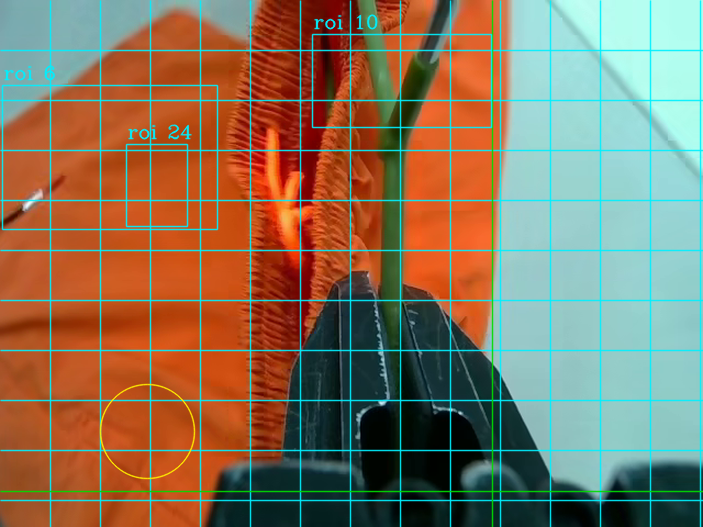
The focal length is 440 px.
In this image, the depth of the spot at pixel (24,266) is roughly 23 cm.
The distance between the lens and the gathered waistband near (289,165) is 15 cm.
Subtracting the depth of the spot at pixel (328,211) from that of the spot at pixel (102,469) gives 7 cm.
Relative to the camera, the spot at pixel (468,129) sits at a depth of 25 cm.
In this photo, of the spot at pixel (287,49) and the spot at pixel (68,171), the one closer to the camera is the spot at pixel (287,49).
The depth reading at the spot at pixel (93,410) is 20 cm.
